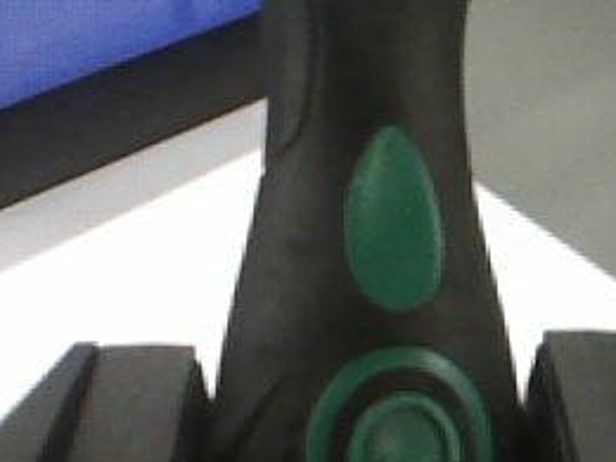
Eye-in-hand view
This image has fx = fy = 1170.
Operator: Please tell me the depth of the surface at (x=143, y=347) as seen from the camera.
Robot: Depth: 0.108 meters.
Operator: How far away from the viewer does the surface at (x=368, y=342) sit?
Robot: About 0.102 meters.
Operator: What's the camera's distance to the surface at (x=363, y=330)?
Robot: 0.102 meters, roughly.
Operator: Which has the larger distance to the camera, the surface at (x=278, y=140) or the surface at (x=188, y=221)?
Robot: The surface at (x=188, y=221) is the farther one.
Operator: Where along the depth axis is the surface at (x=254, y=259), counting from the camera?
Robot: Around 0.109 meters.
